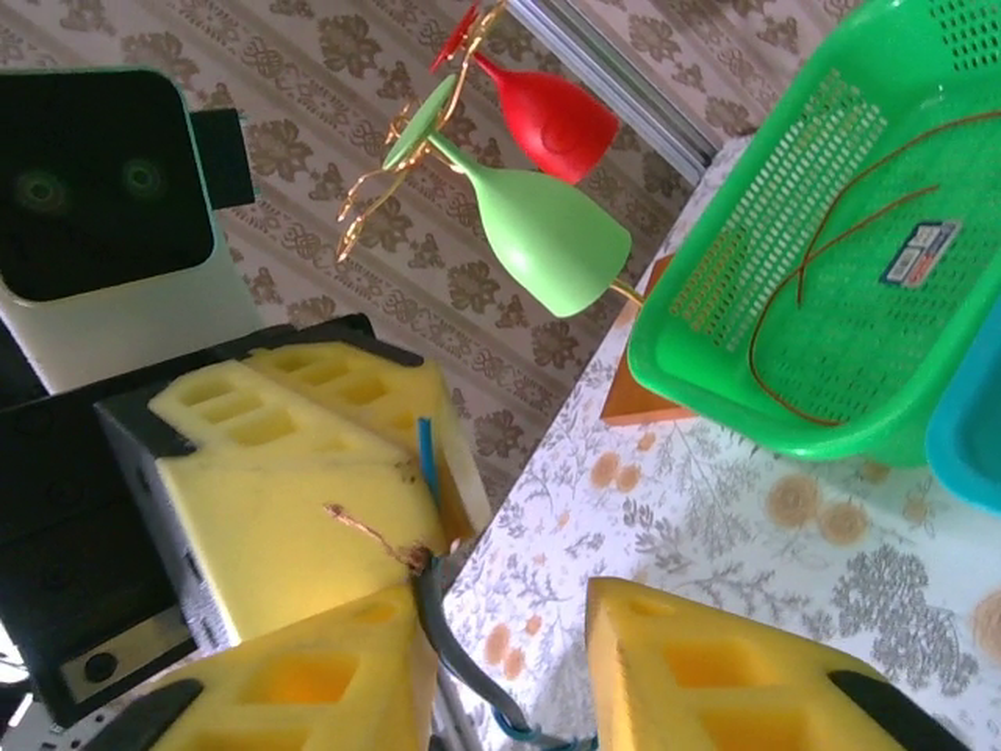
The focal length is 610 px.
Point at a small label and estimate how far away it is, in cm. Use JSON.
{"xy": [929, 241], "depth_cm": 43.1}
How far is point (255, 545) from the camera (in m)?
0.084
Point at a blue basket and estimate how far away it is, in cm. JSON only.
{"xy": [964, 429], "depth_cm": 25.0}
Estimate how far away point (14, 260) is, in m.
0.117
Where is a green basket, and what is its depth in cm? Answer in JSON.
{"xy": [864, 359], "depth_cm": 42.8}
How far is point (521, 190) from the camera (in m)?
0.415
